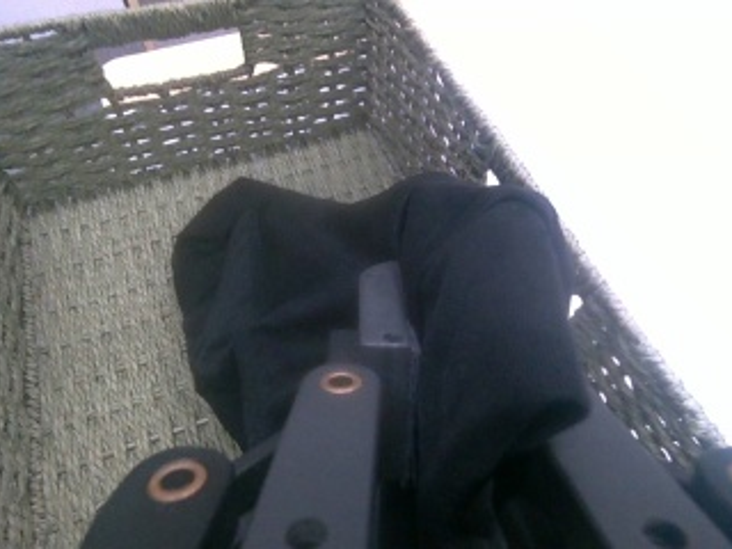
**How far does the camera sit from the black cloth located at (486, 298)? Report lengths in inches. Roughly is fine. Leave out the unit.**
3

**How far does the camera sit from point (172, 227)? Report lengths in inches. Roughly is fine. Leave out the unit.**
13

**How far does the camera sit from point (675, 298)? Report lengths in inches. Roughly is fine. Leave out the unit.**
12

